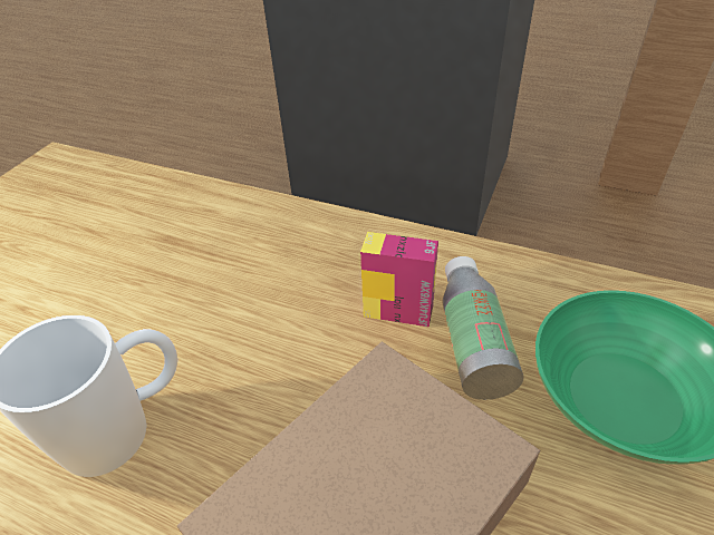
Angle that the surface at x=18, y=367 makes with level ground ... 89 deg
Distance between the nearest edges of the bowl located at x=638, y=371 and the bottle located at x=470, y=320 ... 0.01 m
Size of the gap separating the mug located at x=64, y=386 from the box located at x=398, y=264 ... 0.17 m
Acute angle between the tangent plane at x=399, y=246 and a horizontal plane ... 0 deg
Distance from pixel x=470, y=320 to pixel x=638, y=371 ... 0.15 m
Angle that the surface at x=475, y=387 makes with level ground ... 90 deg
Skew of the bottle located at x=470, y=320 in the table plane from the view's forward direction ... 1 deg
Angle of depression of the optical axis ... 44 deg
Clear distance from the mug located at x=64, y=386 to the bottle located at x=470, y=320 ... 0.22 m
